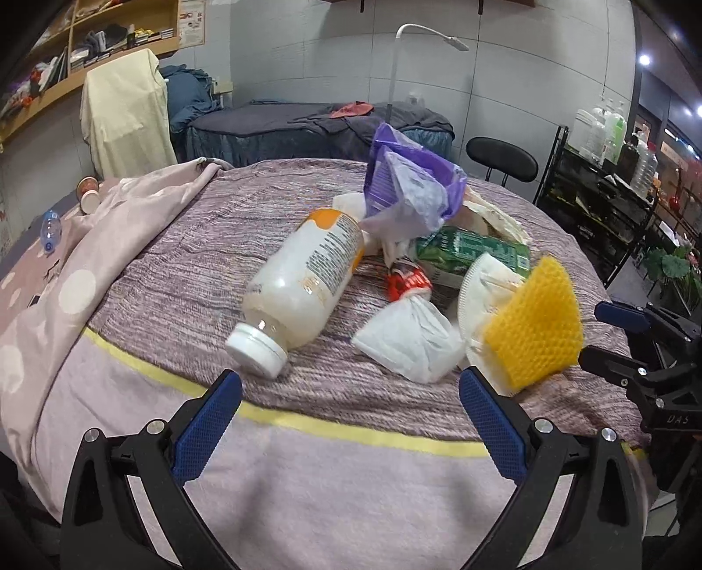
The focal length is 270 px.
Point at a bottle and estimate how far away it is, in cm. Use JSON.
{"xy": [288, 301], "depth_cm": 16.5}
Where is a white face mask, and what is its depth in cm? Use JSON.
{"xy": [491, 283], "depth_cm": 19.2}
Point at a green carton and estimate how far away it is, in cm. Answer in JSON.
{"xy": [447, 254], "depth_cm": 21.7}
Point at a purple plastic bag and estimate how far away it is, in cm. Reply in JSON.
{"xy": [378, 187], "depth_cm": 22.0}
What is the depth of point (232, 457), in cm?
13.4
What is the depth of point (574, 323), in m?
0.165
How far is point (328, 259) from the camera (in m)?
0.187
